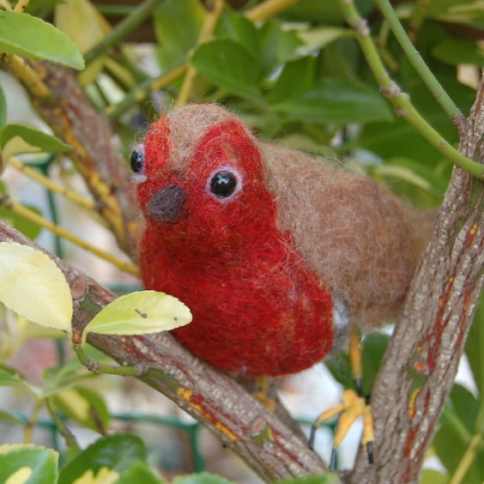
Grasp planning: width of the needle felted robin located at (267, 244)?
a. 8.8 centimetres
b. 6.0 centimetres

b

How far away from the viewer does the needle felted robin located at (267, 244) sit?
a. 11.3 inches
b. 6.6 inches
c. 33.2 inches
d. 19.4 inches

a

